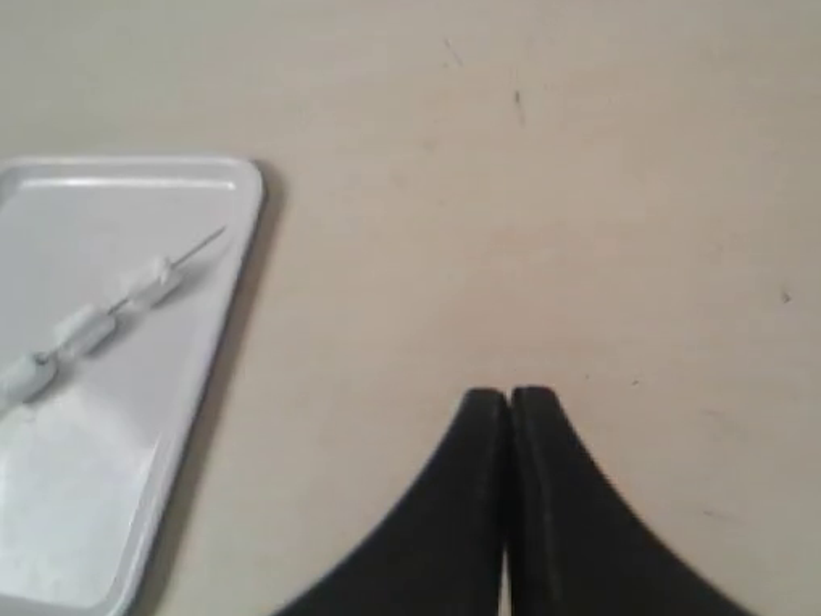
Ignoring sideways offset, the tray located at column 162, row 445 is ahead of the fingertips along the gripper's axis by 9.0 in.
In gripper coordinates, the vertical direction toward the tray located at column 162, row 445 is down.
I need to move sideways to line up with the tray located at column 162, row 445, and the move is 6.6 in to the left.
